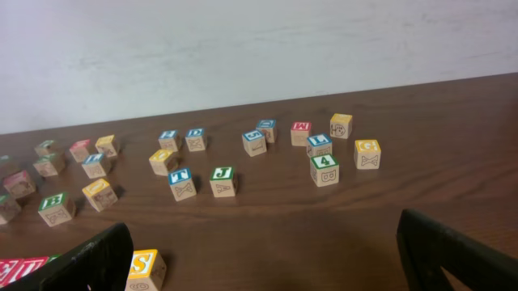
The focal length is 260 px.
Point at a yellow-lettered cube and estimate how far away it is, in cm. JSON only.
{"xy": [367, 149], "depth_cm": 35.6}
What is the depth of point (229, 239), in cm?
30.0
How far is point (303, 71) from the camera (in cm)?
58.2
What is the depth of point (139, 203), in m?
0.374
